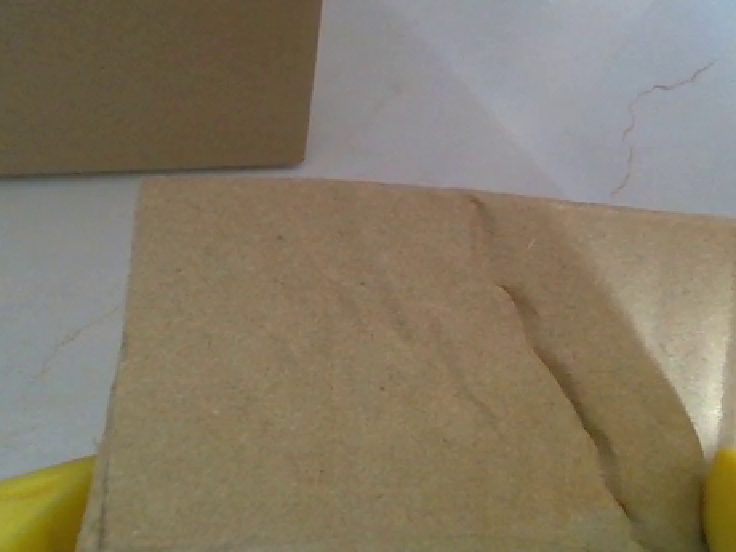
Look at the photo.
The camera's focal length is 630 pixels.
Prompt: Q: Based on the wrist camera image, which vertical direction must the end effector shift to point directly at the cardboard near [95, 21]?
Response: up

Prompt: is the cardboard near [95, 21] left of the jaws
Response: yes

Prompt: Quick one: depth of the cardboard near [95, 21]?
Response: 7.0 inches

